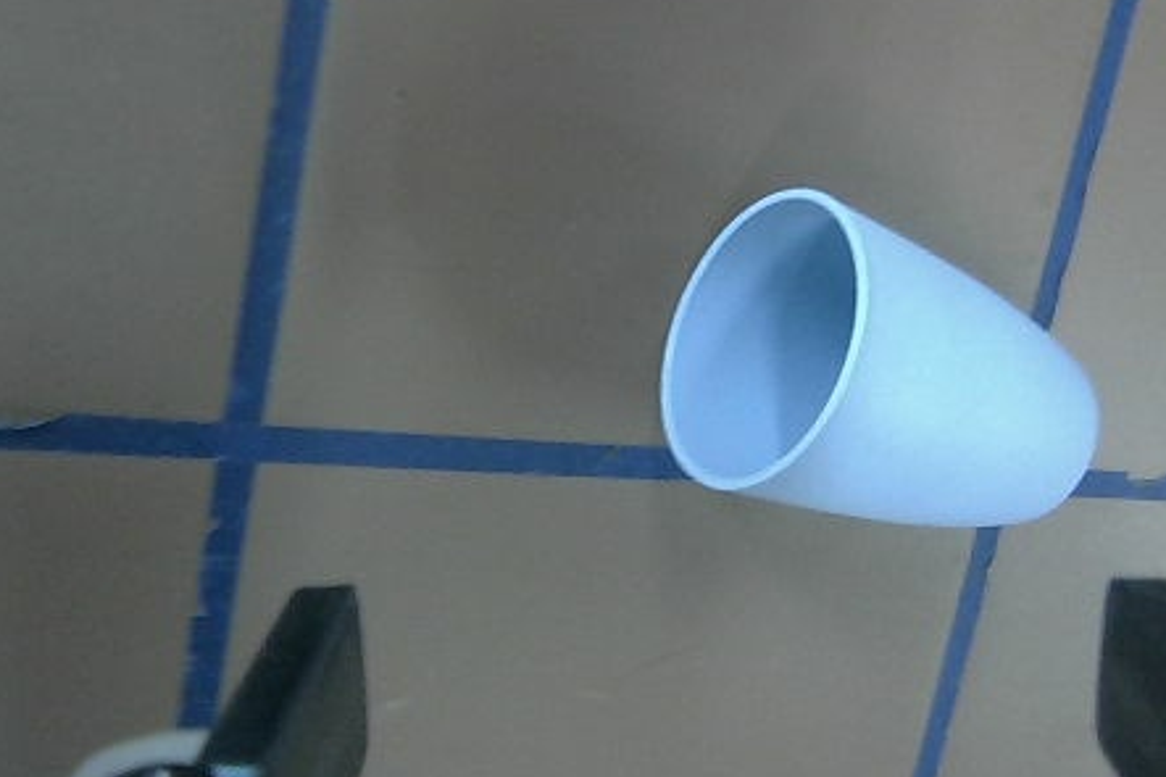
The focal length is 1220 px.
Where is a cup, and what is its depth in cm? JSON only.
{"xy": [848, 377], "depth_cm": 26.6}
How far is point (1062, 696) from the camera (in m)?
0.420
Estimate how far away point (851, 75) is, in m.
0.346
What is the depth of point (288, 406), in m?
0.304
